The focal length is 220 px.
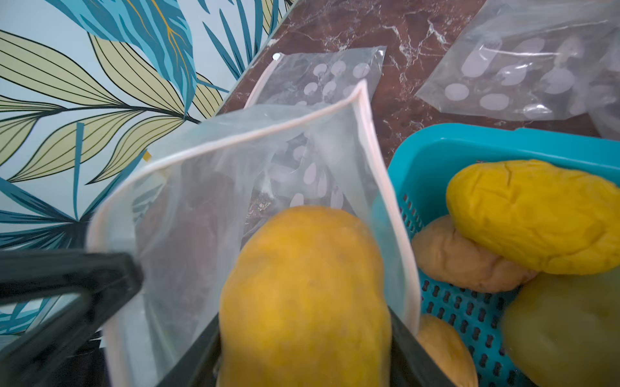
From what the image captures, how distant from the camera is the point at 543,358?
0.14 m

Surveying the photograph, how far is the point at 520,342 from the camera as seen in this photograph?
5.80 inches

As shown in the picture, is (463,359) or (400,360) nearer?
(400,360)

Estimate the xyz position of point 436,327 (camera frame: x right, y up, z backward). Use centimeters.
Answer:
(10.1, -9.7, -16.5)

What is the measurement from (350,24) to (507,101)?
282 millimetres

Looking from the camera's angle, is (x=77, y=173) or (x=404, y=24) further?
(x=77, y=173)

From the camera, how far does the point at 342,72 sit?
1.167ft

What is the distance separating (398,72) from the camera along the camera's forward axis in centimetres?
31.4

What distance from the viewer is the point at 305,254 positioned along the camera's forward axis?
7.5 centimetres

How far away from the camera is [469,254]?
0.16m

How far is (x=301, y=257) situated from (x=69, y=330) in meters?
0.08

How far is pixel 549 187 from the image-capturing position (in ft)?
0.36

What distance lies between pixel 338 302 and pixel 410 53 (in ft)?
1.18

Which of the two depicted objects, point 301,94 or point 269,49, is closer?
point 301,94

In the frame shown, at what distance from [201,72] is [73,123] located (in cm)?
24.8

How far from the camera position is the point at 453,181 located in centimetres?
14.4

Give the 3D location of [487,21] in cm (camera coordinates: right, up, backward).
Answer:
(23.5, 20.3, -27.9)
